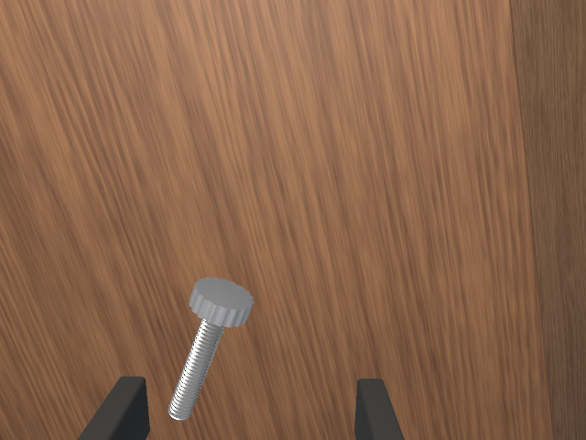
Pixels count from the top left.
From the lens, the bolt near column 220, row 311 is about 16.5 centimeters away.
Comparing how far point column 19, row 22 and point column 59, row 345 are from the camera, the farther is point column 59, row 345.
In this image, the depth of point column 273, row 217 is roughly 18.4 centimeters.
